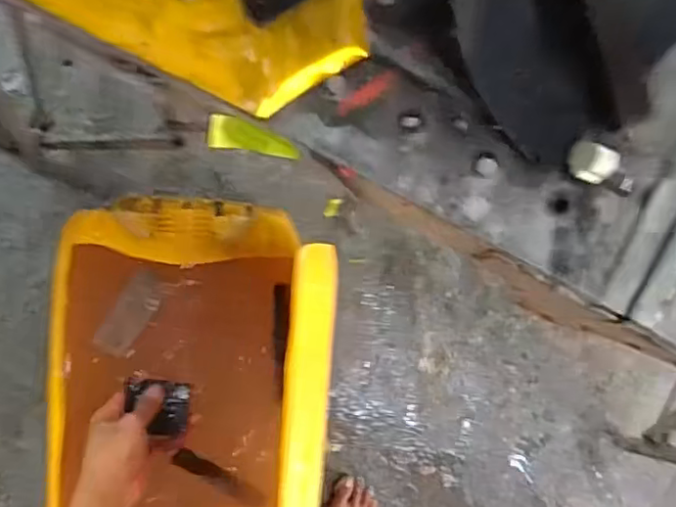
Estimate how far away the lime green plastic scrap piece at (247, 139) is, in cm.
35.1
